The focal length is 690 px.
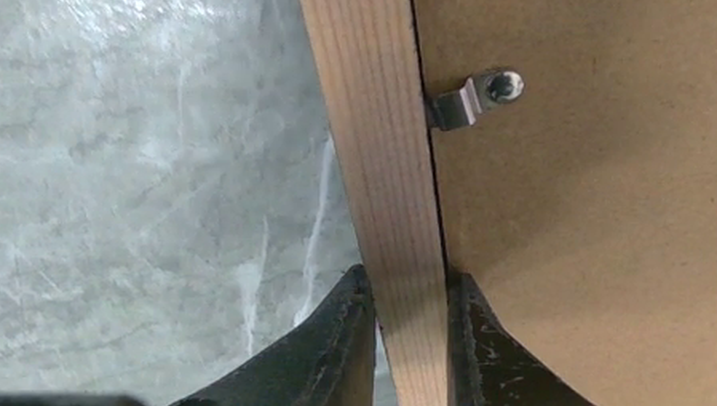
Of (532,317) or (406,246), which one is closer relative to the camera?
(406,246)

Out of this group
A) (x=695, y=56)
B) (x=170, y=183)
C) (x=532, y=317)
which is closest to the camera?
(x=695, y=56)

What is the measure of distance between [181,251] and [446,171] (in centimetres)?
6.1

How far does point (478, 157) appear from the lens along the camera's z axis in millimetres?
131

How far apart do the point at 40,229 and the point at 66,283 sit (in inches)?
0.67

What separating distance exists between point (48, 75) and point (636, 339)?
0.142m

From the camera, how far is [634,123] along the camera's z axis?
125mm

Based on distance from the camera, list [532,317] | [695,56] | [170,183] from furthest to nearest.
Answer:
[532,317] → [170,183] → [695,56]

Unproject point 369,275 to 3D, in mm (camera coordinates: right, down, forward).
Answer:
(3, 14, 138)

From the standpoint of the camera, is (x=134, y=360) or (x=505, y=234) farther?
(x=134, y=360)

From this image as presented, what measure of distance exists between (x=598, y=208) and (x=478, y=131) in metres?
0.033

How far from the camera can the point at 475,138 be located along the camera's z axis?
128 mm

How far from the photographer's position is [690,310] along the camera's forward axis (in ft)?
0.527

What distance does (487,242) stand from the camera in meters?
0.145

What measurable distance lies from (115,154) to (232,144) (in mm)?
22

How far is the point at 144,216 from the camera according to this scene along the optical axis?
0.146 m

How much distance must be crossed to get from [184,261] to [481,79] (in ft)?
0.255

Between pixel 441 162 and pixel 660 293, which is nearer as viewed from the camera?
pixel 441 162

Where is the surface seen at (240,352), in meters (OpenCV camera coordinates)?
(-0.029, 0.038, 0.180)

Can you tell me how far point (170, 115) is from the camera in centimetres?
13.0

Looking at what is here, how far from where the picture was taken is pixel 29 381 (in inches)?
7.28

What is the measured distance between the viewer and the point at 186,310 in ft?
0.551

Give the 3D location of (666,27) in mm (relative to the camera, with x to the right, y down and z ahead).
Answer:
(53, -30, 112)
